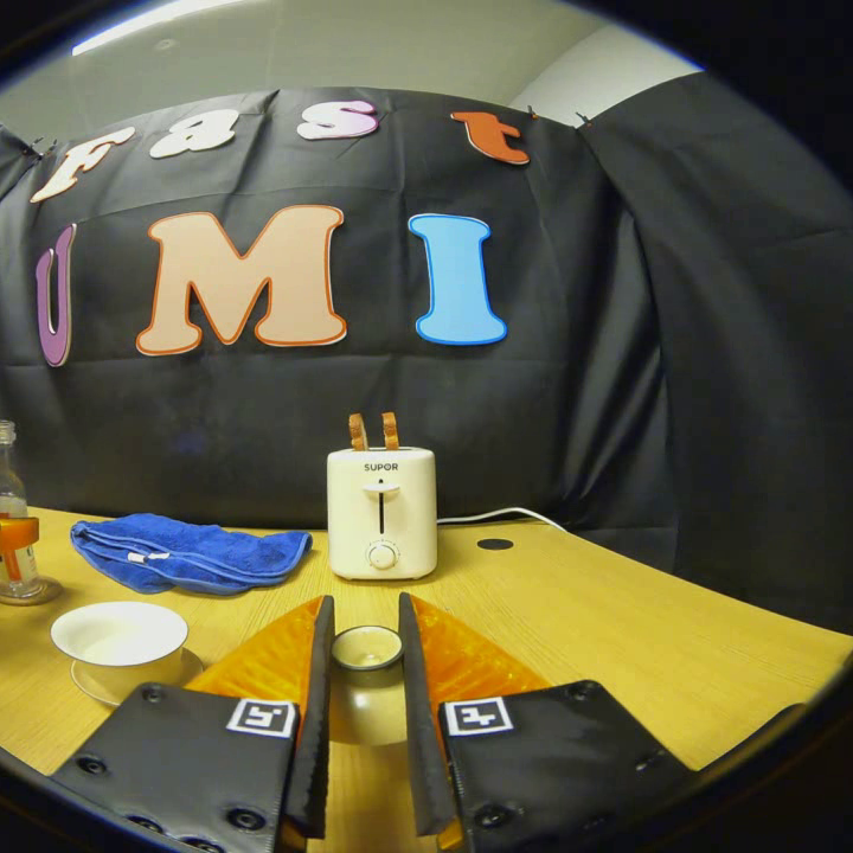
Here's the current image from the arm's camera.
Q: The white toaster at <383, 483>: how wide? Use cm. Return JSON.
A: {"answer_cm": 13.1}
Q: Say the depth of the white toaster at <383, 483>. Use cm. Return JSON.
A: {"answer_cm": 43.4}
